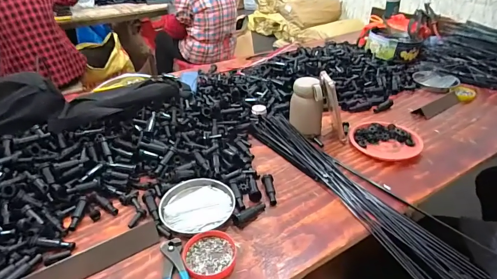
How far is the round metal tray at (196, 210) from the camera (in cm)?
58.9
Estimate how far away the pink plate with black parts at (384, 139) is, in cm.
75.9
